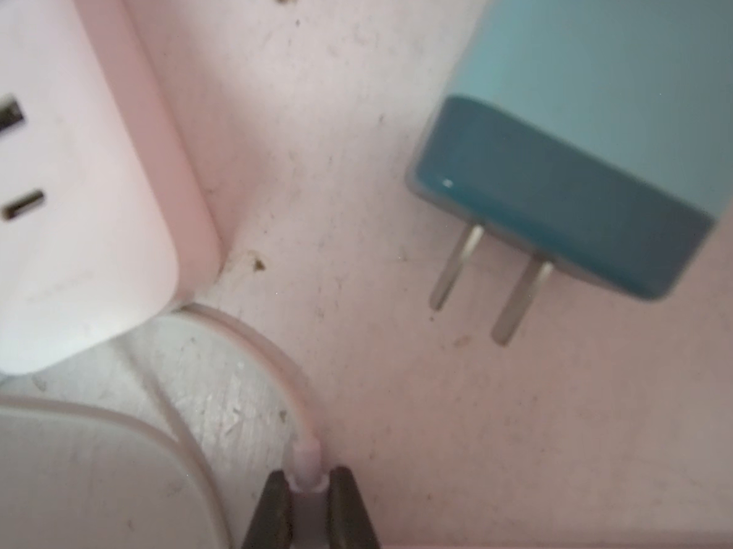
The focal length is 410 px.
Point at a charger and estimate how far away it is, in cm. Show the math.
Location: (649, 28)
Edge pixels: (463, 57), (732, 196)
Apparent size = sqrt((732 - 463)^2 + (196 - 57)^2) = 303 px
Physical size: about 4.1 cm
Distance from the camera = focal length * physical size / apparent size = 410 * 4.1 / 303 = 5.5 cm
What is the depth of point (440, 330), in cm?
9.0
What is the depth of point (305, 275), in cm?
9.2
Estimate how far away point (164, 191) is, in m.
0.077
